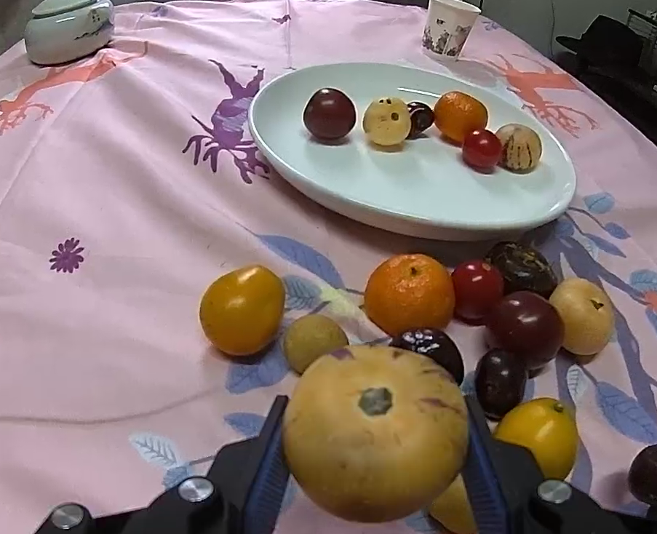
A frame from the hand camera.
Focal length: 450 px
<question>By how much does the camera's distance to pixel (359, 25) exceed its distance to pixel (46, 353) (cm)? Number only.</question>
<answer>41.8</answer>
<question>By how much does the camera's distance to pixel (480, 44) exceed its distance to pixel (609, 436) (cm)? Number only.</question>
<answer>42.6</answer>
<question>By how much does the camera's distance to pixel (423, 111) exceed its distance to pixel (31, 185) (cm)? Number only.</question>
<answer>6.3</answer>
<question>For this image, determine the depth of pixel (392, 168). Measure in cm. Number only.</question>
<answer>32.4</answer>
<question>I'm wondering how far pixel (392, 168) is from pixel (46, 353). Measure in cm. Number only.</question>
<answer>26.0</answer>
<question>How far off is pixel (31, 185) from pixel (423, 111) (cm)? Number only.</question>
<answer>31.9</answer>
